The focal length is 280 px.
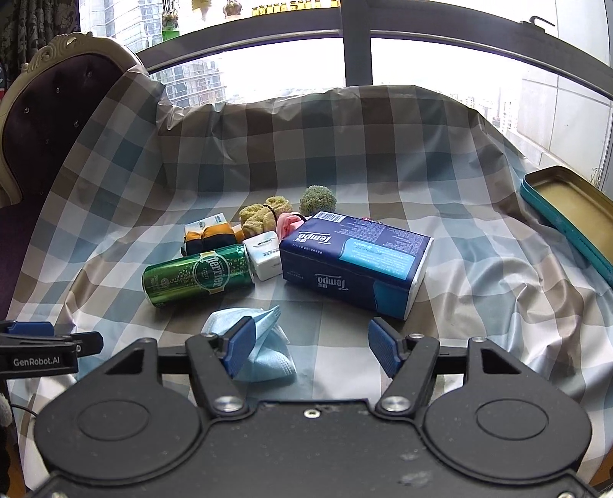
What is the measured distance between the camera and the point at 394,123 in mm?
542

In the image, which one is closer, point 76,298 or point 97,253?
point 76,298

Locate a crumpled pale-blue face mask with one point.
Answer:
(254, 344)

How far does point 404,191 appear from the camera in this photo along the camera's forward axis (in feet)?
1.799

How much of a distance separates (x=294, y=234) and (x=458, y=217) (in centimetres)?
30.5

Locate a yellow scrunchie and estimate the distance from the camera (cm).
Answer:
[264, 216], 43.0 cm

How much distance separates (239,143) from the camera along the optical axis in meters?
0.586

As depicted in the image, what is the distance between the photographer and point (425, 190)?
54.1 centimetres

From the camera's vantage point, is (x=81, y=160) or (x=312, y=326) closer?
(x=312, y=326)

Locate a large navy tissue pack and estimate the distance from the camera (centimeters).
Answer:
(356, 264), 29.7 centimeters

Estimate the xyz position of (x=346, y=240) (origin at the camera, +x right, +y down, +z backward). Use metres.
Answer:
(0.036, -0.014, -0.326)

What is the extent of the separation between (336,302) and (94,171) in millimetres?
604

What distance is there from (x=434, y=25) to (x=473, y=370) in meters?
0.852

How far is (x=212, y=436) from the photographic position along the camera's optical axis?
0.149 feet

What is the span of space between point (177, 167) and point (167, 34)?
48.3 centimetres

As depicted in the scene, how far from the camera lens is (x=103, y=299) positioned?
359 mm

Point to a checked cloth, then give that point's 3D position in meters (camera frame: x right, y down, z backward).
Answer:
(478, 276), at (0.211, 0.030, -0.329)

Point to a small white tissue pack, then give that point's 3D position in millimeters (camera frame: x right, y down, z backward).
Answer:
(264, 258), at (-63, 7, -363)

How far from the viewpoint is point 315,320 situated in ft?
1.033

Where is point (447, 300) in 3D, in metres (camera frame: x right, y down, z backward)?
(0.152, 0.055, -0.305)

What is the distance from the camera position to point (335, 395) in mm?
242

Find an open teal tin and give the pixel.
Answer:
(566,214)

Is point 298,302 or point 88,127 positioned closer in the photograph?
point 298,302
